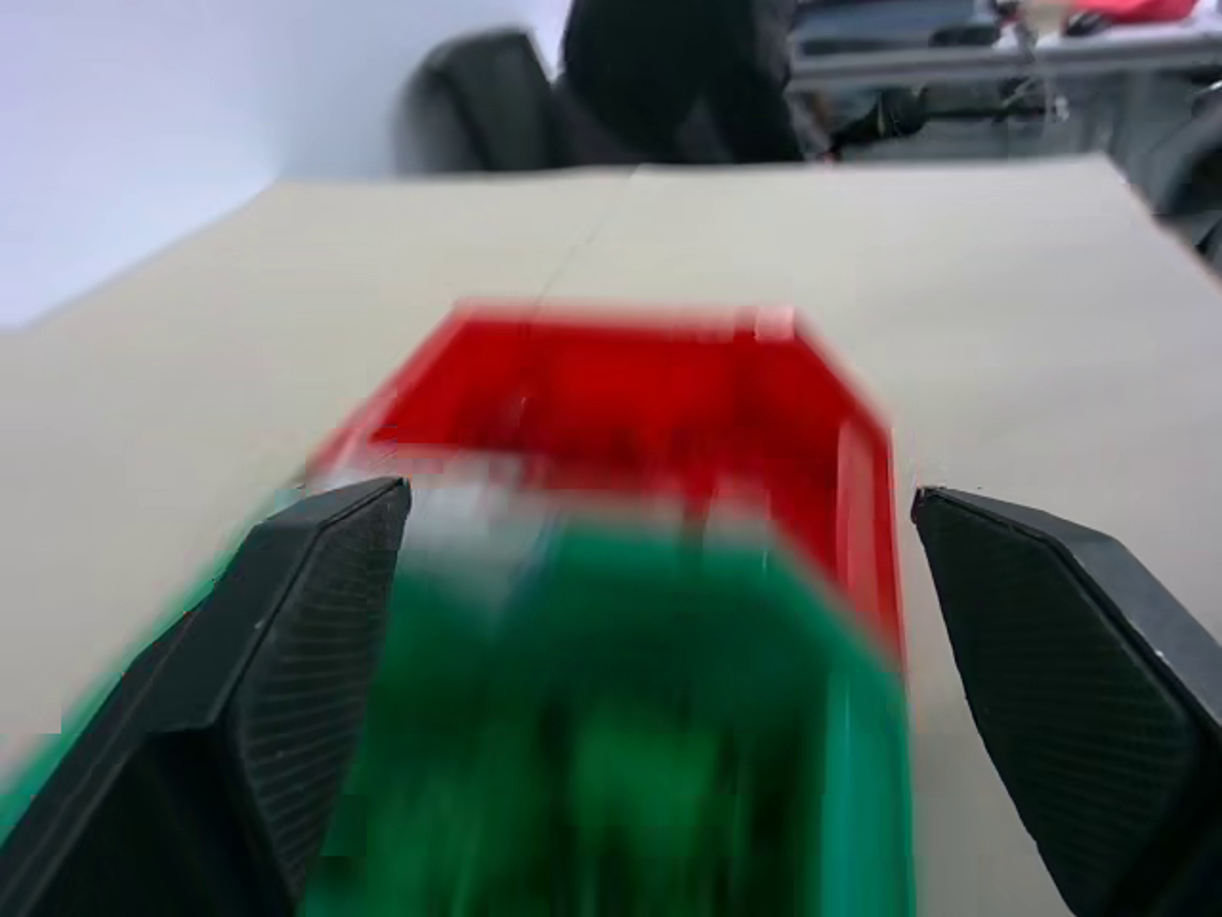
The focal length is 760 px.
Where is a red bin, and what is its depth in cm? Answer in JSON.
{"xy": [650, 409], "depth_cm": 32.1}
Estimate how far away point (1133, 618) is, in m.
0.064
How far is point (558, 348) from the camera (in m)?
0.320
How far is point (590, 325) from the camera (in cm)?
31.3
